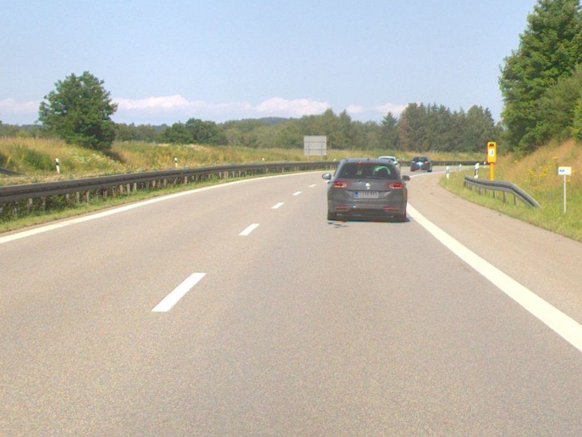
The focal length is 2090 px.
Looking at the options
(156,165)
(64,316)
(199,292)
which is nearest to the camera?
(64,316)

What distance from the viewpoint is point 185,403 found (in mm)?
12214

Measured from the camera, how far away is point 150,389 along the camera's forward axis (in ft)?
42.6

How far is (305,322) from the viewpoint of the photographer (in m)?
18.1

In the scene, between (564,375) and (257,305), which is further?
(257,305)

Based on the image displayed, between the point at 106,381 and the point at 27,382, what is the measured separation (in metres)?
0.53

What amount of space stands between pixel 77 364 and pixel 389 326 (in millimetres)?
4335

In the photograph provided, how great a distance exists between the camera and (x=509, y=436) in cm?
1111

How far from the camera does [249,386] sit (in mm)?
13239

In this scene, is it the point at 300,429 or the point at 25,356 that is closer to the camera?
the point at 300,429

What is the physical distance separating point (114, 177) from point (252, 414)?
4234cm

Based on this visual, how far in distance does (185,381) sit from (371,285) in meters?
9.82

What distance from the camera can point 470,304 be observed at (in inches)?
818

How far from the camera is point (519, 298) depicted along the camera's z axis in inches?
848

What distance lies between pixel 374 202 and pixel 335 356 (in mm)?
29222

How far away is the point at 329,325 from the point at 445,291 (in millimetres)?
4793

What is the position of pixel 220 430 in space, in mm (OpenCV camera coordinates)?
(-379, 1125, 11183)

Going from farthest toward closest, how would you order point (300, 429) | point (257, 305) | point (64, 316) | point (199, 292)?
point (199, 292)
point (257, 305)
point (64, 316)
point (300, 429)

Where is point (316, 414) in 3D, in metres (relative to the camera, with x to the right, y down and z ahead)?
(0.15, 1.12, 12.02)

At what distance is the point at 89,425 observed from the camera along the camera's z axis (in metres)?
11.3

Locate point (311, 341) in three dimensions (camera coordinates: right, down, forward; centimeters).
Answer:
(16, 95, 1637)

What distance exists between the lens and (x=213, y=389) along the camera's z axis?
13033 mm

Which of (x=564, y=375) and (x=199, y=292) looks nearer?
(x=564, y=375)
